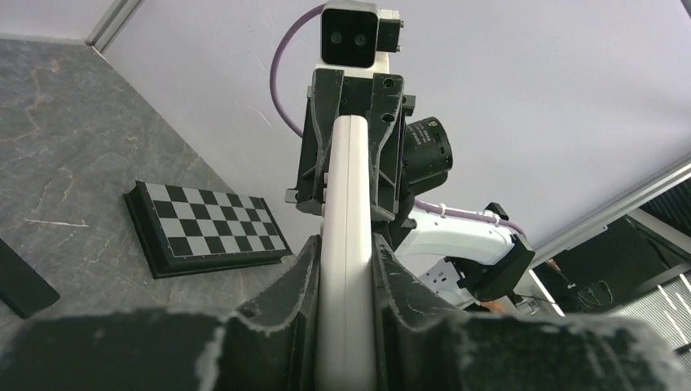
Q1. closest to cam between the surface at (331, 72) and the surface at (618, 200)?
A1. the surface at (331, 72)

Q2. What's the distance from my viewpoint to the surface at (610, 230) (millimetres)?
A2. 886 mm

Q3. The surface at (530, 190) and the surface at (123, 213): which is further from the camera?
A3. the surface at (530, 190)

